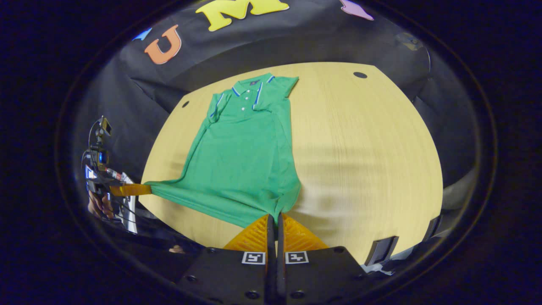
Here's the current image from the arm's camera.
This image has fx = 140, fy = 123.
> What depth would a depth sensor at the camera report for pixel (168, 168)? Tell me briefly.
Around 37.5 cm.
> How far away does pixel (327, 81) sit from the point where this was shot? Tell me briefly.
35.5 cm from the camera.
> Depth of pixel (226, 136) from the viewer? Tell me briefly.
Somewhere near 35.0 cm.
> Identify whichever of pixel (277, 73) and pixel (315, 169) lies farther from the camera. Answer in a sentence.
That would be pixel (277, 73).
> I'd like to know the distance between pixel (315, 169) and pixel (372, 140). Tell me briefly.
About 14.8 cm apart.
